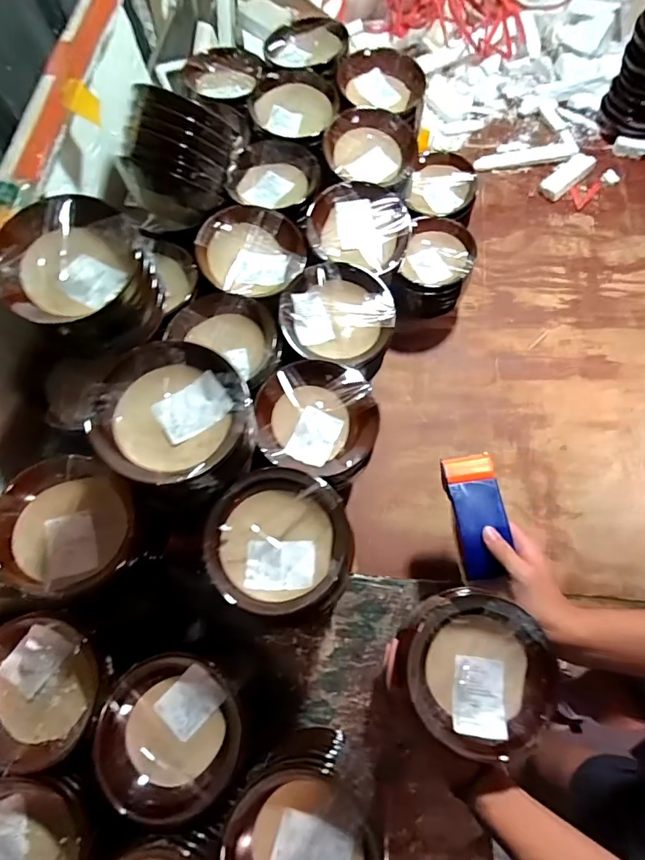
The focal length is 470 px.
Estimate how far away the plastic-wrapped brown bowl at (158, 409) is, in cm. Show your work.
Endpoints: (83, 425), (253, 424)
Real size ≈ 16.2 cm
Apparent size = √((253 − 83)² + (425 − 424)²) = 170 px
Distance from the camera = focal length × real size ÷ apparent size = 470 × 16.2 ÷ 170 = 44.8 cm
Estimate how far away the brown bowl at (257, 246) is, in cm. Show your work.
Endpoints: (194, 251), (307, 251)
Real size ≈ 15.4 cm
Apparent size = 307 − 194 = 113 px
Distance from the camera = focal length × real size ÷ apparent size = 470 × 15.4 ÷ 113 = 64.1 cm
